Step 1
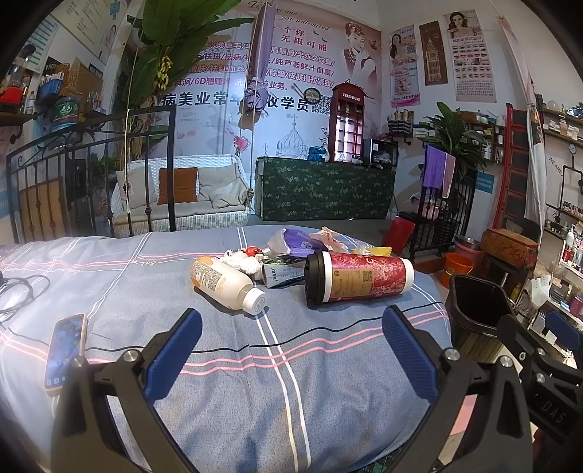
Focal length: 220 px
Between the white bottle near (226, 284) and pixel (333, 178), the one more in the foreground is the white bottle near (226, 284).
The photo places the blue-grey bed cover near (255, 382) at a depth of twenty centimetres.
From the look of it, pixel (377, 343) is twenty-six centimetres from the camera.
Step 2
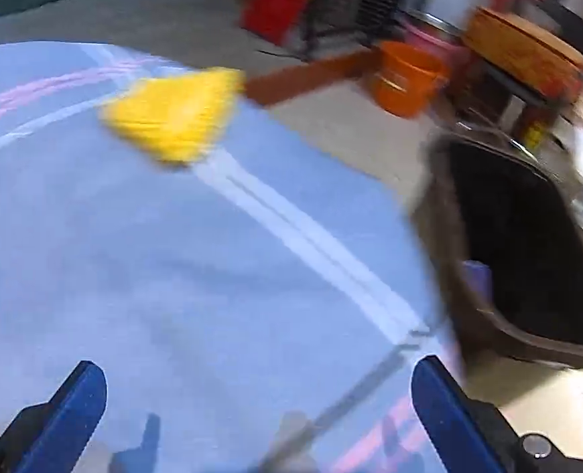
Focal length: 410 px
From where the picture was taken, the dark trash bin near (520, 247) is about fifty centimetres away.
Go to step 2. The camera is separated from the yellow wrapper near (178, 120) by twenty-six centimetres.
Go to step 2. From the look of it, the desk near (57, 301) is seventeen centimetres from the camera.
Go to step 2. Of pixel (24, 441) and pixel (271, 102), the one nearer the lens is pixel (24, 441).
